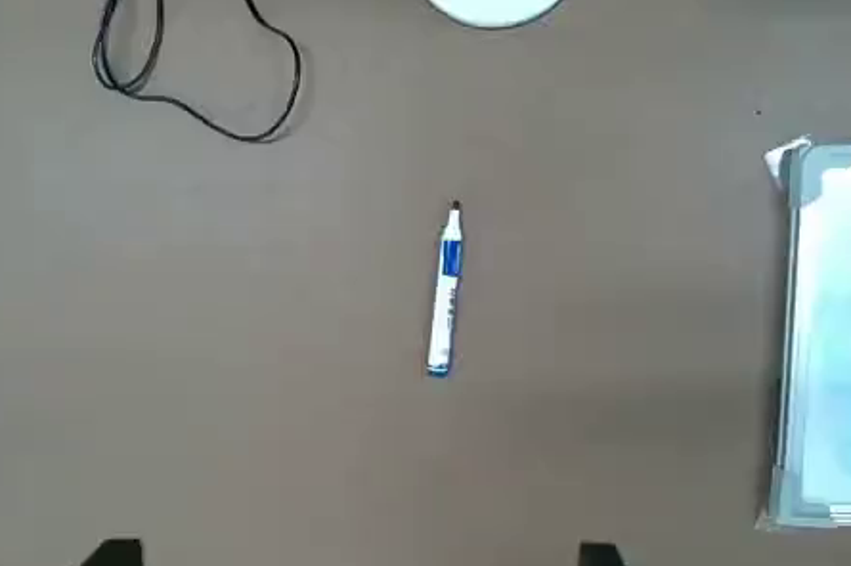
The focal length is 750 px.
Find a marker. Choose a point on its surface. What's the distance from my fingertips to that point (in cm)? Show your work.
Where the fingertips would meet: pixel (365, 553), depth ~ 15.6 cm
Marker: pixel (450, 239), depth ~ 57.5 cm
Ahead = object depth - fingertip depth = 57.5 - 15.6 = 41.9 cm
Right of the fingertips ~ 4.3 cm
Down from the fingertips ~ -10.7 cm
Straight-line distance = sqrt(ahead**2 + right**2 + down**2) = sqrt(41.9**2 + 4.3**2 + (-10.7)**2) = 43.5 cm
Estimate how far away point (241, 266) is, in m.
0.595
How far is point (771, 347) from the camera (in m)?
0.580
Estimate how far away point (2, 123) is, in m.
0.594
